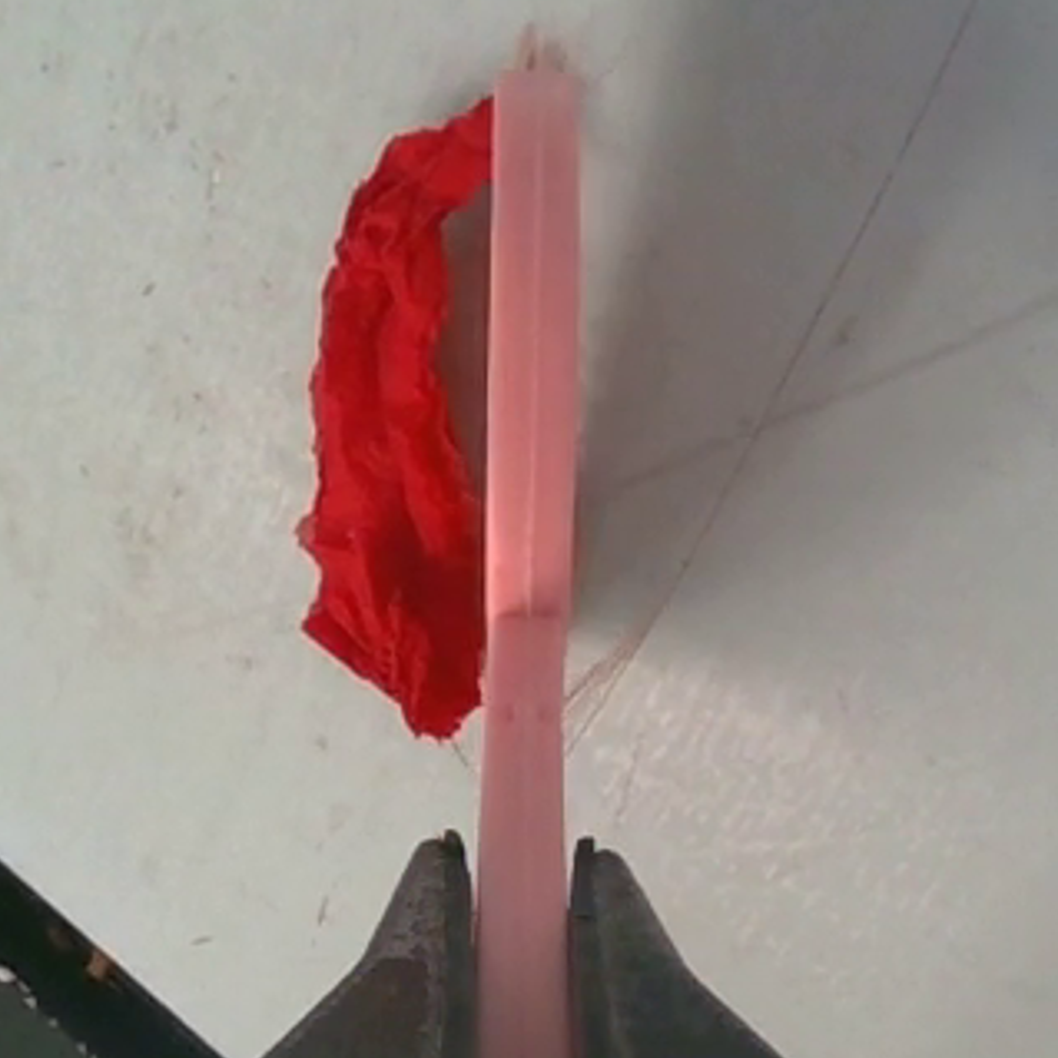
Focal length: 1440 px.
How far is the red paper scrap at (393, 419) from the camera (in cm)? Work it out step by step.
True size ≈ 10.5 cm
Endpoints: (389, 693), (399, 136)
Size in pixels = √((399 - 389)² + (693 - 136)²) = 557 px
Depth = focal length × true size / size in pixels = 1440 × 10.5 / 557 = 27.1 cm
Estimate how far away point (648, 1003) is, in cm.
10.2
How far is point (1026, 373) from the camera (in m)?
0.24
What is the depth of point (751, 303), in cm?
25.7
